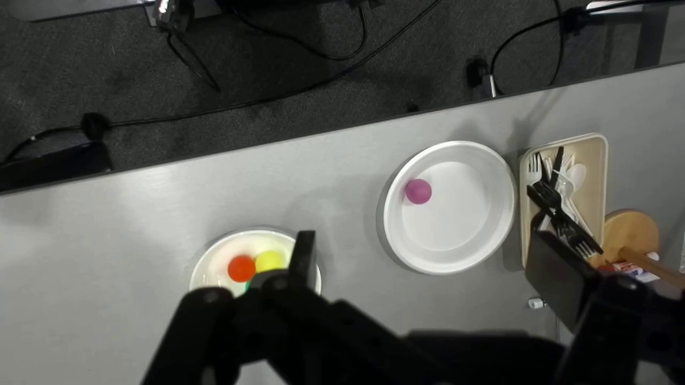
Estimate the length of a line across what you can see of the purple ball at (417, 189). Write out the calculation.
Physical size: about 4.1 cm
Edge pixels: (409, 182), (428, 200)
Apparent size = sqrt((428 - 409)^2 + (200 - 182)^2) = 26 px
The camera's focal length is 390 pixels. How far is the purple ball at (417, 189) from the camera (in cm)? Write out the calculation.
Distance from the camera = focal length * physical size / apparent size = 390 * 4.1 / 26 = 61.5 cm
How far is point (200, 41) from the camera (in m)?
1.162
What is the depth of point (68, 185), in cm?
52.0
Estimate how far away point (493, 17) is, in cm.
131.3
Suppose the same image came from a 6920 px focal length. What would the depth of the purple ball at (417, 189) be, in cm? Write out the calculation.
Distance from the camera = focal length * physical size / apparent size = 6920 * 4.1 / 26 = 1091.2 cm
